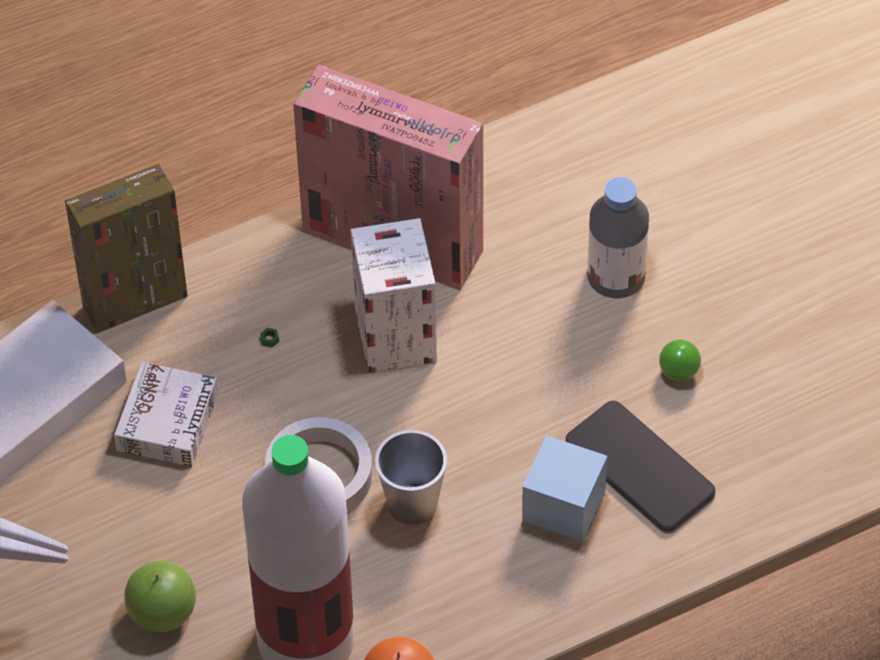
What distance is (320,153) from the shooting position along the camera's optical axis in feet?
10.442

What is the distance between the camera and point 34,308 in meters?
3.253

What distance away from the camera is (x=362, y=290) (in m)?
3.119

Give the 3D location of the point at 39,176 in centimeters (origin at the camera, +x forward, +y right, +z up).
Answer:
(431.9, -51.3, 19.7)

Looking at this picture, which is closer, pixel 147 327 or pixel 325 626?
pixel 325 626

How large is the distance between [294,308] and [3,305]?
1.035 meters

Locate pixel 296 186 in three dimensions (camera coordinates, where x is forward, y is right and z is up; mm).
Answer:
(4306, -183, 184)

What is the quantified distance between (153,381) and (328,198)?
24.7 cm

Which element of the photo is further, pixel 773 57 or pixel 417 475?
pixel 773 57

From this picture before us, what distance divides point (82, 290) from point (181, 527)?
26.5 centimetres

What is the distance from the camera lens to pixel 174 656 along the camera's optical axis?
3031mm

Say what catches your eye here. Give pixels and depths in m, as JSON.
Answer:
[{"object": "box", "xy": [394, 295], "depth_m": 3.110}]

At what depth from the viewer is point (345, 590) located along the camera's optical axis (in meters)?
2.937

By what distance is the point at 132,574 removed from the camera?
3027mm

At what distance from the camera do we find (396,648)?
2.963m

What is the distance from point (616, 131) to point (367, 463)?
1.564ft

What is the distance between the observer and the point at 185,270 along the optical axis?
327.8cm

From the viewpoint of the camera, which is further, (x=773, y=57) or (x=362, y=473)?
(x=773, y=57)
